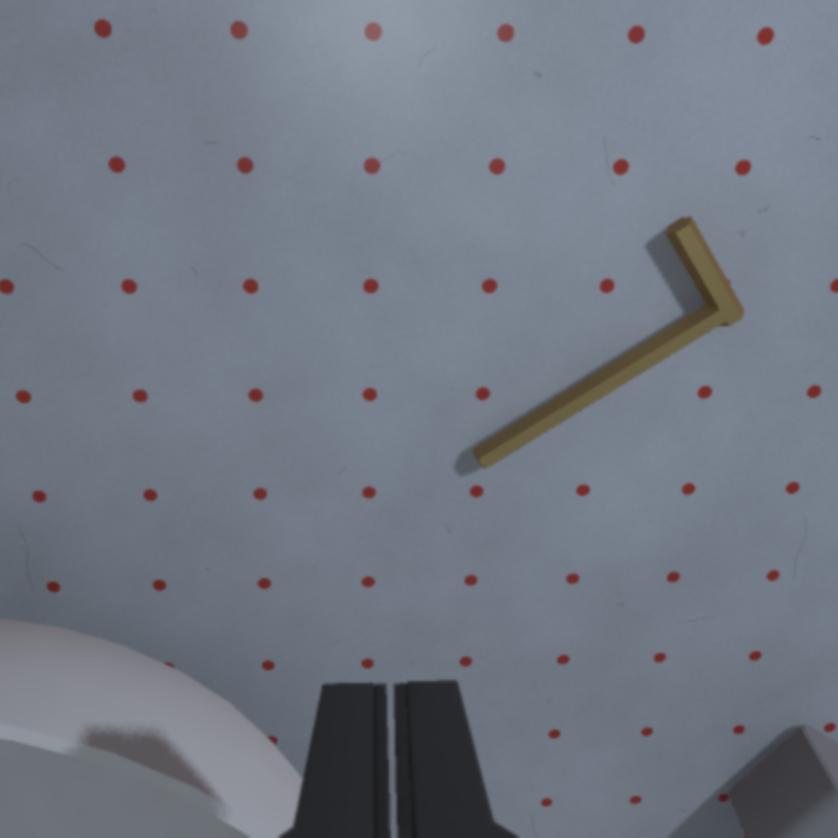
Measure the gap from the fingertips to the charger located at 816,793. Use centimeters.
~16.6 cm

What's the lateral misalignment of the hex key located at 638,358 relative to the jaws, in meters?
Right 0.053 m

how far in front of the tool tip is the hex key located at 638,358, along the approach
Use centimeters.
~9.7 cm

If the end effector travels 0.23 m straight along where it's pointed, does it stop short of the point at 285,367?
No

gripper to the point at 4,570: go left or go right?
Left

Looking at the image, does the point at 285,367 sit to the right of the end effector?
No

